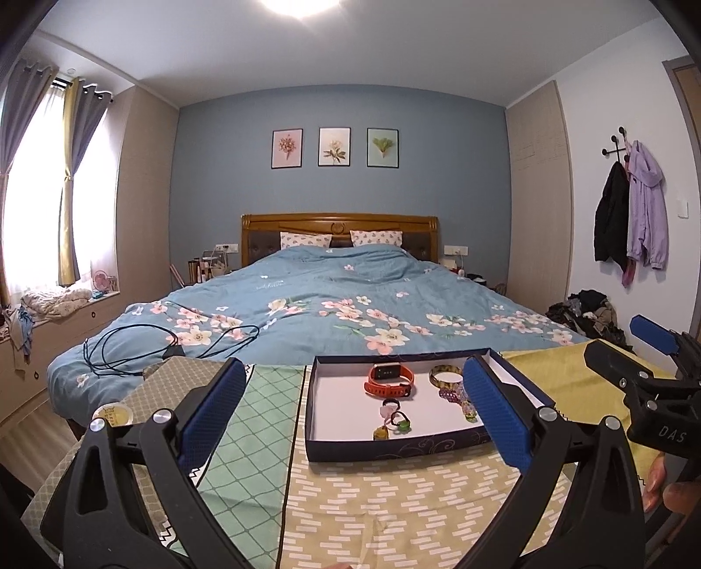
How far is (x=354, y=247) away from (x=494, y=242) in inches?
58.20

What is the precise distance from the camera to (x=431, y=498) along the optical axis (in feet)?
0.574

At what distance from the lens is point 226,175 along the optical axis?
2323 millimetres

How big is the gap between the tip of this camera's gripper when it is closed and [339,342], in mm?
521

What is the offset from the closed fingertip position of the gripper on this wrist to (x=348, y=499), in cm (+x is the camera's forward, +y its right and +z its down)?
(4.9, -0.4, 15.5)

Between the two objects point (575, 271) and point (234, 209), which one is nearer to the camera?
point (575, 271)

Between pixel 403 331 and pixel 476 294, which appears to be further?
pixel 476 294

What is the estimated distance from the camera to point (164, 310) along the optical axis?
86.8 centimetres

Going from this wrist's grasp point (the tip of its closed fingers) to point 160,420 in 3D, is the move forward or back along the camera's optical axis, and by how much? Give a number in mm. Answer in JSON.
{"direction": "back", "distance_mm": 73}

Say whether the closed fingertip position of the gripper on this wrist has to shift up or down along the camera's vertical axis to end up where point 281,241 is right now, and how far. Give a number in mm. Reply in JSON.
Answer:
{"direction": "up", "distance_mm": 387}

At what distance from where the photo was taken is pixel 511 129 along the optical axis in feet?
7.160

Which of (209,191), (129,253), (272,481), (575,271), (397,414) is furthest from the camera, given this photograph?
(209,191)

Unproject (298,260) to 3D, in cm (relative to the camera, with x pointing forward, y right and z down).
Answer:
(199.1, -40.9, -16.1)

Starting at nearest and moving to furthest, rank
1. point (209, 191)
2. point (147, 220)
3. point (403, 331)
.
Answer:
point (403, 331)
point (147, 220)
point (209, 191)

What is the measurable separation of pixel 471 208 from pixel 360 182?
1125mm

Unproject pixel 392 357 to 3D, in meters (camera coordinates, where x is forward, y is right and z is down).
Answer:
(0.408, 0.062, 0.118)

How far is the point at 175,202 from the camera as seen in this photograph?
2348 millimetres

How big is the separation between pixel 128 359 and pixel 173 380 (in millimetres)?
384

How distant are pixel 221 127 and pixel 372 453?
3011 mm

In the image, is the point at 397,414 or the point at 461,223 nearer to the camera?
the point at 397,414

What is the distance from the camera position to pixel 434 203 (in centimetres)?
241.7

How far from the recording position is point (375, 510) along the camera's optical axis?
0.167 m

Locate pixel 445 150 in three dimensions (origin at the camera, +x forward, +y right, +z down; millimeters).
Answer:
(2321, 909, -1292)

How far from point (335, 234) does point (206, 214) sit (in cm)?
136.1

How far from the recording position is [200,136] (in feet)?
7.299

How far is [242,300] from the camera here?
1.098m

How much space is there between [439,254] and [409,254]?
0.382m
